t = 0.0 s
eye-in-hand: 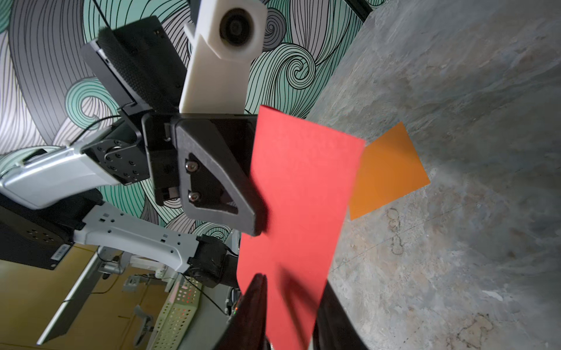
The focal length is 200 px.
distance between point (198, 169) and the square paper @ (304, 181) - 87 millimeters.
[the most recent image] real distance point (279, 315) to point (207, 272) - 409 millimeters.
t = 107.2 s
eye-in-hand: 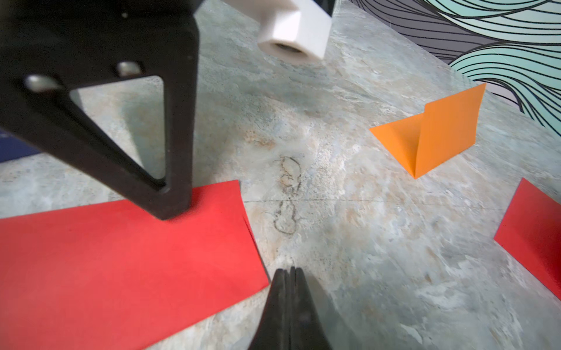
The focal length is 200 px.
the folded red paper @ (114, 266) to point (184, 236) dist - 29 millimeters.
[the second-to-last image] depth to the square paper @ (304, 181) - 75 millimeters.
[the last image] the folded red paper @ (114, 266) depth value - 90 millimeters.
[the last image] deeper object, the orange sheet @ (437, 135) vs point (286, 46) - The orange sheet @ (437, 135).
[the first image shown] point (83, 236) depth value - 350 millimeters.
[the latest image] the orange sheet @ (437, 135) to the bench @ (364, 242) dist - 118 millimeters.
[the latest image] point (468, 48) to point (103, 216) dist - 561 millimeters.
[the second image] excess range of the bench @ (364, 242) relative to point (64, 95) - 59 millimeters.
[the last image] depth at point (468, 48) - 356 millimeters.
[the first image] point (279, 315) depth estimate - 92 millimeters.
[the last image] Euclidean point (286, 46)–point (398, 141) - 148 millimeters.
